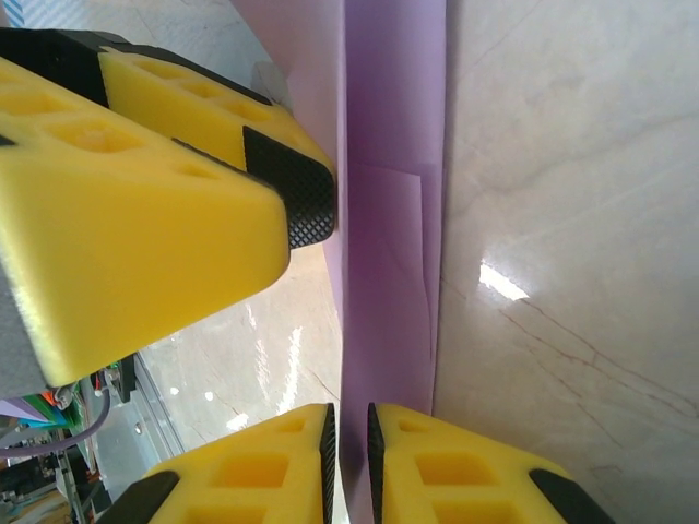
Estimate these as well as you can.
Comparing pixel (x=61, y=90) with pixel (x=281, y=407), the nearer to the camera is pixel (x=61, y=90).
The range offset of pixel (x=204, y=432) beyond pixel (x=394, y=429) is 6 inches.
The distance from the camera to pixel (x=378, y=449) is 3 inches.
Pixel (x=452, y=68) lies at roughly 3 inches from the camera.
